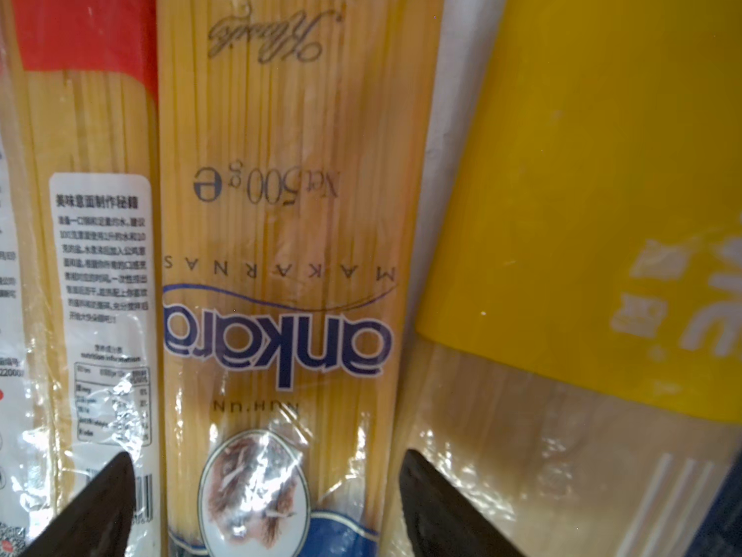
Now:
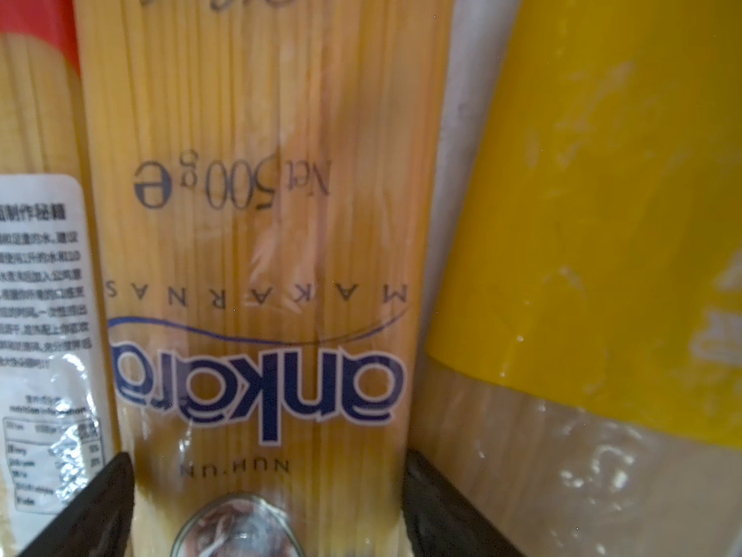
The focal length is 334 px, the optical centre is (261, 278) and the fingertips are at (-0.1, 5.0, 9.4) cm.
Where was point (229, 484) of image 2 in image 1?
[250, 421]
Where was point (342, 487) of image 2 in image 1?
[340, 428]
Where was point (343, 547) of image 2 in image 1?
[339, 479]
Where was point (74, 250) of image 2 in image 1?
[141, 232]
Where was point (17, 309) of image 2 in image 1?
[95, 275]
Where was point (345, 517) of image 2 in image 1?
[341, 453]
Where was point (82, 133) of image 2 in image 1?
[154, 144]
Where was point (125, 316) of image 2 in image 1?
[177, 283]
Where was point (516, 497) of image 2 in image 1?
[482, 445]
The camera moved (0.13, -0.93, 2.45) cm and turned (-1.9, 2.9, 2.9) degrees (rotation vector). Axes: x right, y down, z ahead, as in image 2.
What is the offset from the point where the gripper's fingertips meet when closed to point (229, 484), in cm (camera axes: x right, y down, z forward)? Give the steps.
Match in image 1: (250, 421)
Lens distortion: small
Corrected for the turn = (250, 421) rotated by (1.9, -2.9, -2.9) degrees = (240, 409)
Disparity in y = 409 - 484 = -75 px
Pixels from centre = 409 - 278 = 131 px
Depth = (focal length * move down - pixels from centre * move ahead) / disparity = (334 * (-0.93) - 131 * 2.45) / (-75) = (-310.62 - 320.95) / (-75) = -631.57 / (-75) = 8.4 cm
Right of the camera: about -0.8 cm
Down from the camera: about 4.9 cm
Offset = (right, down, depth) - fingertips = (-0.8, 4.9, 8.4) - (-0.1, 5.0, 9.4) = (-0.7, -0.1, -1.0) cm
Between the fingers? yes
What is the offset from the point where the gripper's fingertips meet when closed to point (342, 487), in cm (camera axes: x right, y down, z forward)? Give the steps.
Match in image 1: (340, 428)
Lens distortion: small
Corrected for the turn = (340, 428) rotated by (1.9, -2.9, -2.9) degrees = (328, 410)
Disparity in y = 410 - 487 = -77 px
Pixels from centre = 410 - 278 = 132 px
Depth = (focal length * move down - pixels from centre * move ahead) / disparity = (334 * (-0.93) - 132 * 2.45) / (-77) = (-310.62 - 323.4) / (-77) = -634.02 / (-77) = 8.2 cm
Right of the camera: about 2.0 cm
Down from the camera: about 4.8 cm
Offset = (right, down, depth) - fingertips = (2.0, 4.8, 8.2) - (-0.1, 5.0, 9.4) = (2.1, -0.2, -1.2) cm
Between the fingers? maybe
